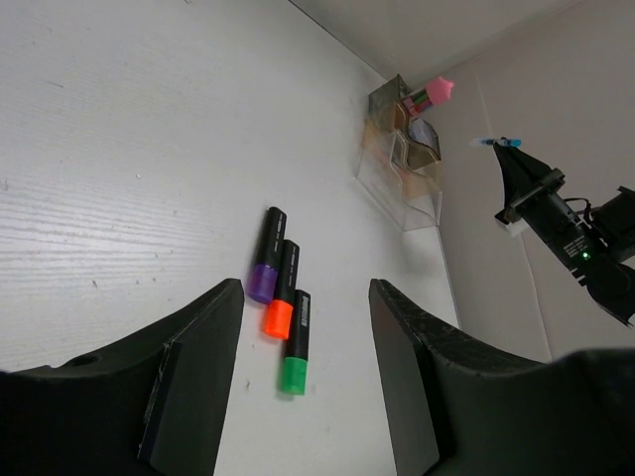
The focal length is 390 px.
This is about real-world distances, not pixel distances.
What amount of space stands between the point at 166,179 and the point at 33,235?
0.369 ft

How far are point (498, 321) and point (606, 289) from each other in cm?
33.6

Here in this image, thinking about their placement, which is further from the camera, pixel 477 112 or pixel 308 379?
pixel 477 112

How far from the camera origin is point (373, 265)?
570mm

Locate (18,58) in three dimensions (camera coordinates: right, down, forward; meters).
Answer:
(-0.207, -0.127, 0.263)

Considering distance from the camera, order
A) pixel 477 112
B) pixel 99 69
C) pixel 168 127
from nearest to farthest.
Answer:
1. pixel 99 69
2. pixel 168 127
3. pixel 477 112

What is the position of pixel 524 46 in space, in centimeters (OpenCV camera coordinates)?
(41.7, -40.4, 78.5)

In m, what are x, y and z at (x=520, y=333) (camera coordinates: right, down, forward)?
(0.402, 0.181, 0.775)

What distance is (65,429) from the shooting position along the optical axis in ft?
0.170

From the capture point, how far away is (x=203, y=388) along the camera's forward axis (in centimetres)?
9.9

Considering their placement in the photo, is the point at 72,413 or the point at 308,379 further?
the point at 308,379

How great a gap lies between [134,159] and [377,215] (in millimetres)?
393

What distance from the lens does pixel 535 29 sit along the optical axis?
0.771 meters

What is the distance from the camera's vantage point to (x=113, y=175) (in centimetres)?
29.5

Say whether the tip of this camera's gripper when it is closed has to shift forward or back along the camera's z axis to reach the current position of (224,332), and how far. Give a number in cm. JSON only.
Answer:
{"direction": "back", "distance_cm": 2.8}

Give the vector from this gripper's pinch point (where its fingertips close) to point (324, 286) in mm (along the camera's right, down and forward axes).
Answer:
(11, 35, 317)

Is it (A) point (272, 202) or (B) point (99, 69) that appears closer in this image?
(B) point (99, 69)

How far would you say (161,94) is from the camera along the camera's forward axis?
349 mm

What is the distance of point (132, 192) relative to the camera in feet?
0.996

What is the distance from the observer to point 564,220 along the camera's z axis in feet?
1.741

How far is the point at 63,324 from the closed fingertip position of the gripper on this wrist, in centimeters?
18.7

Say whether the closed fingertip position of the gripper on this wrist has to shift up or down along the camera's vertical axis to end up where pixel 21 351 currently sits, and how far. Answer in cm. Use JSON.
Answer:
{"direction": "down", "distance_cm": 4.7}

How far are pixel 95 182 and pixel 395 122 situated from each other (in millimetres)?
457

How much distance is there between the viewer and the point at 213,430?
109mm

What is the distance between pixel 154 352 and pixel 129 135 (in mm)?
287

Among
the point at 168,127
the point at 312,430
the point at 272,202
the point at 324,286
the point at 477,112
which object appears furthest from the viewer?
the point at 477,112

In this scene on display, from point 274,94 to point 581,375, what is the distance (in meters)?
0.500
